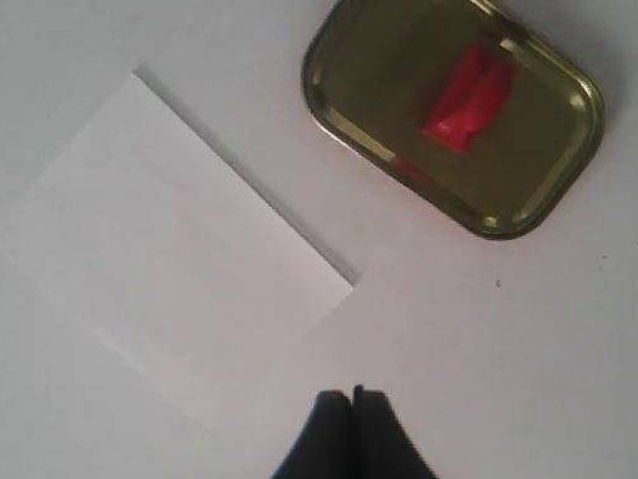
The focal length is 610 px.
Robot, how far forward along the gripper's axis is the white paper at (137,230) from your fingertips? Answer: 18.1 cm
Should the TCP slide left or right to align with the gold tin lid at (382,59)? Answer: right
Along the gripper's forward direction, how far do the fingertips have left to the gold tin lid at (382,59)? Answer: 19.4 cm
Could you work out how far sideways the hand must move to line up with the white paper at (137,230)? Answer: left 9.9 cm
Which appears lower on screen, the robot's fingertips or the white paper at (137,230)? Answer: the robot's fingertips
